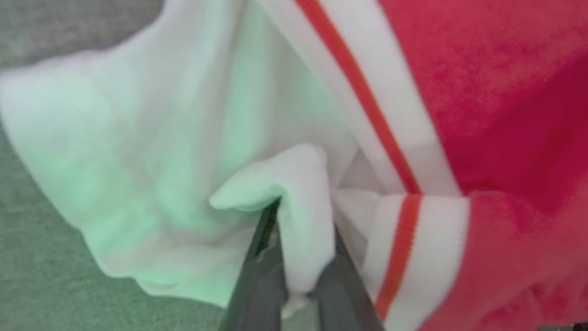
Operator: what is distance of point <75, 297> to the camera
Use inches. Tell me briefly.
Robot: Relative to the camera, point <75, 297> sits at a depth of 4.1 inches.
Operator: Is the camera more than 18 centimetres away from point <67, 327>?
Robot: no
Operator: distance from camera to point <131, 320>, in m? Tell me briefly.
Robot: The camera is separated from point <131, 320> by 0.111 metres.
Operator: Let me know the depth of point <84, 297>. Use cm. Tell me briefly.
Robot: The distance between the lens and point <84, 297> is 10.4 centimetres.
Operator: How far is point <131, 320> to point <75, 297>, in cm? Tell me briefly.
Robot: Going straight from point <131, 320> to point <75, 297> covers 1.8 centimetres.
